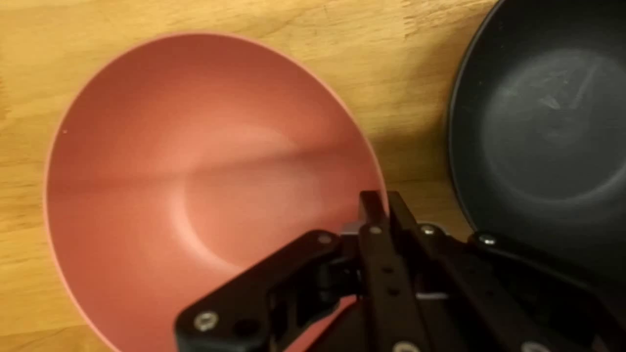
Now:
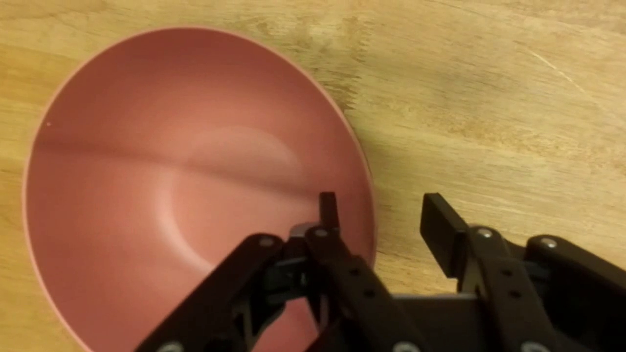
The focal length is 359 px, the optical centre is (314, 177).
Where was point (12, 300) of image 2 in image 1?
hidden
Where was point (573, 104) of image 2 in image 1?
out of view
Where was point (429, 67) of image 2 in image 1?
out of view
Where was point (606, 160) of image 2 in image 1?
out of view
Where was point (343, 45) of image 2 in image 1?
out of view
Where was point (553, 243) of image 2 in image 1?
on the gripper
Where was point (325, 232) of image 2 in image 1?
on the gripper
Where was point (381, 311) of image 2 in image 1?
on the gripper
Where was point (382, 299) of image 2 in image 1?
on the gripper
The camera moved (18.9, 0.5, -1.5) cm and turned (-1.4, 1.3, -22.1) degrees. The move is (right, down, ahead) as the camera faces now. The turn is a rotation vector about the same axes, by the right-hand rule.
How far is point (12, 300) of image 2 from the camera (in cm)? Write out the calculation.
Same point in image 1: hidden, so can't triangulate
Depth by eye ≈ 26.9 cm
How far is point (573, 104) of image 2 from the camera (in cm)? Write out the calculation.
Same point in image 1: out of view, so can't triangulate
Depth by eye ≈ 21.0 cm
